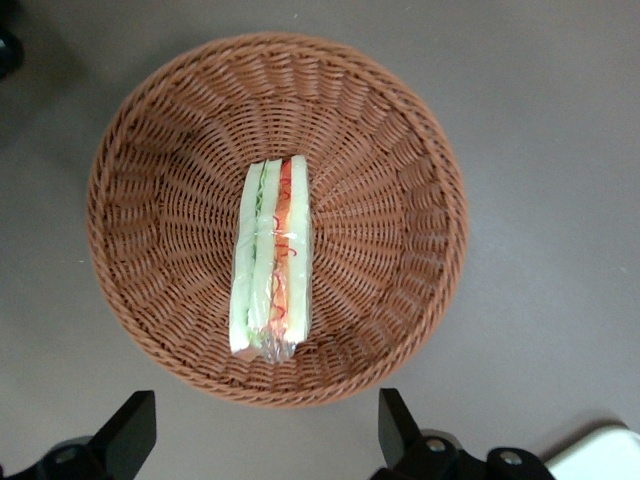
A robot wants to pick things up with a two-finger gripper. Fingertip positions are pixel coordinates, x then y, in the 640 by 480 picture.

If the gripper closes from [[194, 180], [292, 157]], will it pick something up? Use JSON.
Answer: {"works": false, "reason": "slips"}

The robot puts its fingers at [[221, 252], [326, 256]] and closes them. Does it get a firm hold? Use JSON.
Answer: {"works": true}

